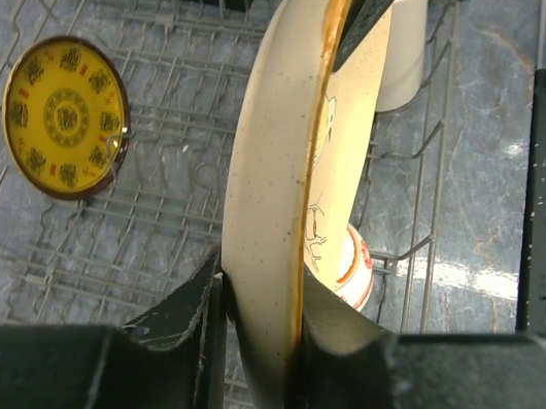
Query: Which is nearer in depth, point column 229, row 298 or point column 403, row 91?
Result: point column 229, row 298
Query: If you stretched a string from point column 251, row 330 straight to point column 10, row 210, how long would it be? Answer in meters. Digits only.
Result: 0.431
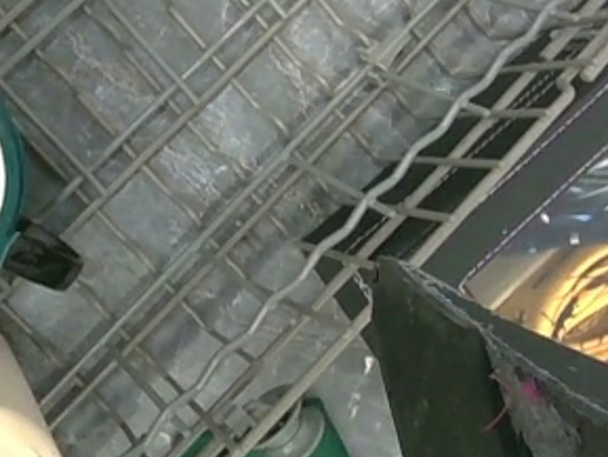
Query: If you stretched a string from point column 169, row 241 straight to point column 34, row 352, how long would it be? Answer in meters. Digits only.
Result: 0.078
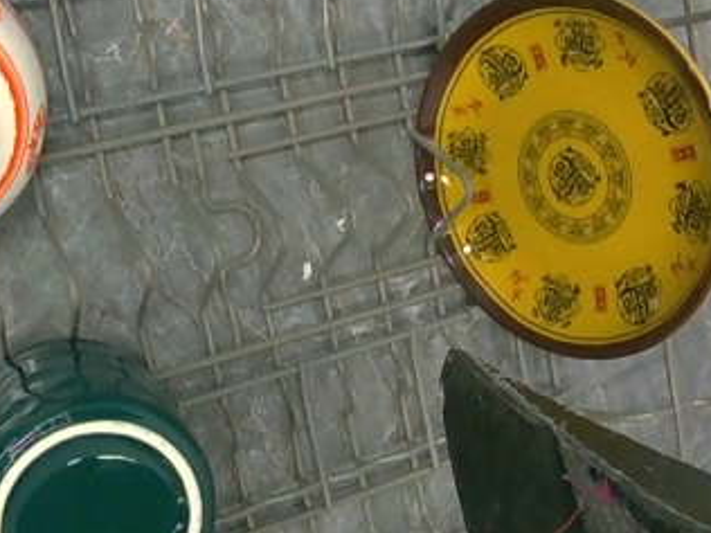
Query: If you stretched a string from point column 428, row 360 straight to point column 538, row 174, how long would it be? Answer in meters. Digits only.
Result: 0.108
